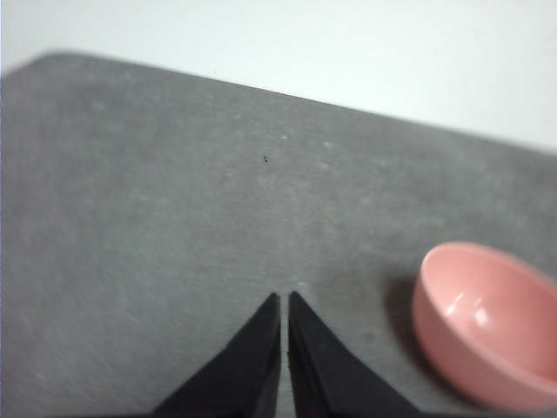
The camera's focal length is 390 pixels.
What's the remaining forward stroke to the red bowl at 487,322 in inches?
~6.0 inches.
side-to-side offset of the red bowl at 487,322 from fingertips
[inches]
6.1 inches to the right.
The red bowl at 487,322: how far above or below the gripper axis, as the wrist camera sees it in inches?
4.7 inches down.
